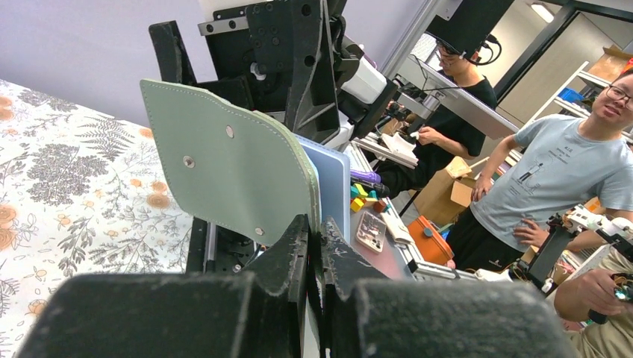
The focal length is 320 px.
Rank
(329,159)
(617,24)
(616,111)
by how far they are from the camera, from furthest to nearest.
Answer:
(617,24)
(616,111)
(329,159)

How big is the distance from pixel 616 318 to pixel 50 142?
1343 millimetres

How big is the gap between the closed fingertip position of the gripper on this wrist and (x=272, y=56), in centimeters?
15.7

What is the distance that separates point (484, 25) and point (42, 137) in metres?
0.977

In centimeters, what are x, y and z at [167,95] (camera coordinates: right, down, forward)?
(-7.5, -4.3, 15.8)

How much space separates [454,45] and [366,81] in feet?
1.562

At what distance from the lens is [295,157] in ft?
0.432

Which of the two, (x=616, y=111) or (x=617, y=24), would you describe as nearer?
(x=616, y=111)

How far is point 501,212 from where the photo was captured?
1.443m

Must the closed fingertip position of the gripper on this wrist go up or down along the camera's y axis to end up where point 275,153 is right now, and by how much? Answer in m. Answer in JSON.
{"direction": "up", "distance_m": 0.031}

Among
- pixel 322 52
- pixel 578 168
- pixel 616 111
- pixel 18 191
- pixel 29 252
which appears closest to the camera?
pixel 322 52

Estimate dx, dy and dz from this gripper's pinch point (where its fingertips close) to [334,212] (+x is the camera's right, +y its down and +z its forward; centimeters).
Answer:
(1.1, -0.3, 2.3)

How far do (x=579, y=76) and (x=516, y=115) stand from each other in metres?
0.705

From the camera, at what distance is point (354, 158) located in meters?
1.209

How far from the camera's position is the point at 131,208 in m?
0.532

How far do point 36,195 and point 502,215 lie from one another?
1588mm

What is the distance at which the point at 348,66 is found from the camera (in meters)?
0.366

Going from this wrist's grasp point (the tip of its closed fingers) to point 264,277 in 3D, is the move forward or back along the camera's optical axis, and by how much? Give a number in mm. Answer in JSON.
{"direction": "back", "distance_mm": 71}

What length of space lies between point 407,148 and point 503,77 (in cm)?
365.1

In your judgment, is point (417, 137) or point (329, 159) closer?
point (329, 159)

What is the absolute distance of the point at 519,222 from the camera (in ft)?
4.603

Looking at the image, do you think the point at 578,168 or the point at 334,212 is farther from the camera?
the point at 578,168

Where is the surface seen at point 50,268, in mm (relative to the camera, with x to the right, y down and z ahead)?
(-336, 108, 399)

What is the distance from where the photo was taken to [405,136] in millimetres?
1475

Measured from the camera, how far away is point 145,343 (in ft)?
0.098

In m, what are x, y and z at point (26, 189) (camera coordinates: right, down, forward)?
(-0.425, 0.011, 0.462)

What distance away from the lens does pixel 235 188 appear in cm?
16.5
